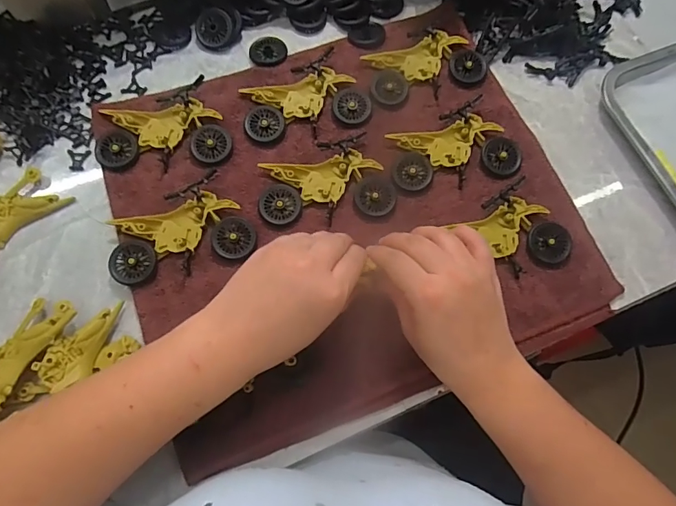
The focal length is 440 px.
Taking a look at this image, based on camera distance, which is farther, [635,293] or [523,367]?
[635,293]

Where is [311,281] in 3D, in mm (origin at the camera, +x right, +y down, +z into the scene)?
(-17, 18, 281)

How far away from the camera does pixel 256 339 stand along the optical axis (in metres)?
0.274

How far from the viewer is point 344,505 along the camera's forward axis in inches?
9.80

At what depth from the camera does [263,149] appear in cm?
41.6

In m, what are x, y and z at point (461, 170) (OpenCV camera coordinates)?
(0.115, -0.077, 0.413)

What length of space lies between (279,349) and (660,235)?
1.184 ft

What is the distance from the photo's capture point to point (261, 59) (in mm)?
451

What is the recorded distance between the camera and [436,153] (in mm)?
414

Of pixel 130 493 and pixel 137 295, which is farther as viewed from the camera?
pixel 137 295

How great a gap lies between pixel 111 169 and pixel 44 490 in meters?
0.264

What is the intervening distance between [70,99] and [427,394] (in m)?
0.427

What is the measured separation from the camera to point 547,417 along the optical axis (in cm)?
29.8

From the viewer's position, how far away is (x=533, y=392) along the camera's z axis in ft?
0.984

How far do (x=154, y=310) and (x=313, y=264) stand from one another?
0.160 metres

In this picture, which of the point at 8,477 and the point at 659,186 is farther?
the point at 659,186

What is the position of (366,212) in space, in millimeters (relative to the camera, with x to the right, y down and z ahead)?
(25, -36, 394)

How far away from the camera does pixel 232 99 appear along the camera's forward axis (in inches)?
16.88

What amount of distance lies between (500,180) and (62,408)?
0.379 metres

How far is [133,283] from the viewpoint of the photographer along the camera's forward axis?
365 mm

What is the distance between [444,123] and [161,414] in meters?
0.337

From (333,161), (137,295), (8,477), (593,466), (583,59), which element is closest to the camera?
(8,477)

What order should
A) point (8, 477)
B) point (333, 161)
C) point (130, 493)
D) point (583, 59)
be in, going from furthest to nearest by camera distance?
point (583, 59) → point (333, 161) → point (130, 493) → point (8, 477)
